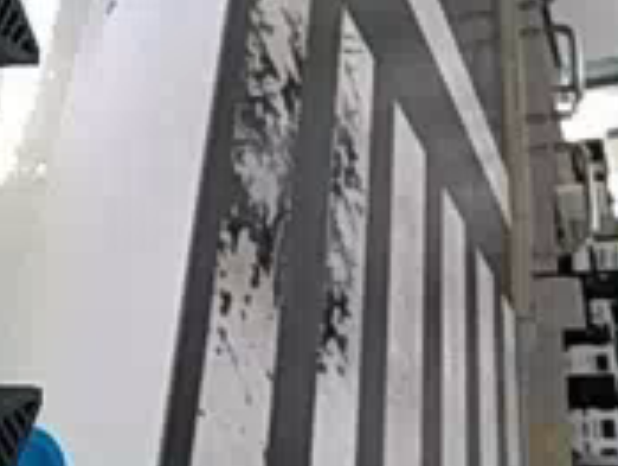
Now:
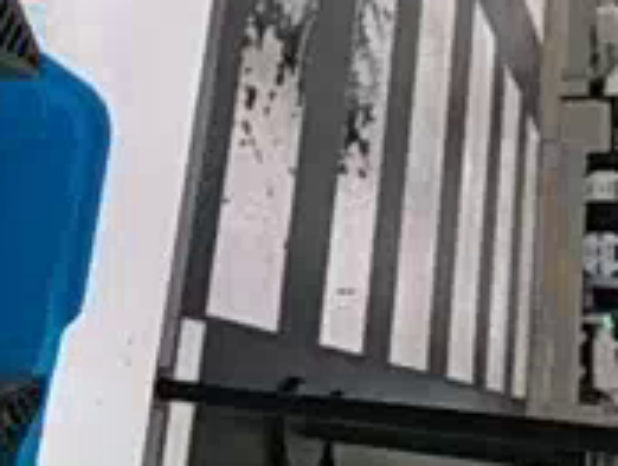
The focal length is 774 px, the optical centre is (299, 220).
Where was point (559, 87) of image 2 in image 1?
[529, 264]
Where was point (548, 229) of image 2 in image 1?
[532, 408]
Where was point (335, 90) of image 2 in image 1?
[310, 288]
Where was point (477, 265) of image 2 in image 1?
[464, 454]
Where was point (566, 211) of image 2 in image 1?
[549, 389]
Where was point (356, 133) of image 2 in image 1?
[333, 329]
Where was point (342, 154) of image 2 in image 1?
[320, 352]
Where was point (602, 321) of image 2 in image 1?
out of view
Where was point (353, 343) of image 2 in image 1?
out of view
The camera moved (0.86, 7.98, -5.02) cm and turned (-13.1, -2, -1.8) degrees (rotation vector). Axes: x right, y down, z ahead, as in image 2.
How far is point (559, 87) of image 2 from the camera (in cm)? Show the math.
Match in image 1: (529, 264)
Lens distortion: small
With the camera's turn undone = (529, 264) rotated by (13.1, 2, 1.8) degrees = (563, 93)
Disparity in y = 93 - 87 = 6 px, too small to triangulate
Depth ≈ 670.2 cm
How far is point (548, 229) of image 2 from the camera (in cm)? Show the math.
Match in image 1: (532, 408)
Lens distortion: small
With the camera's turn undone = (532, 408) rotated by (13.1, 2, 1.8) degrees = (551, 236)
Disparity in y = 236 - 229 = 7 px, too small to triangulate
Depth ≈ 686.0 cm
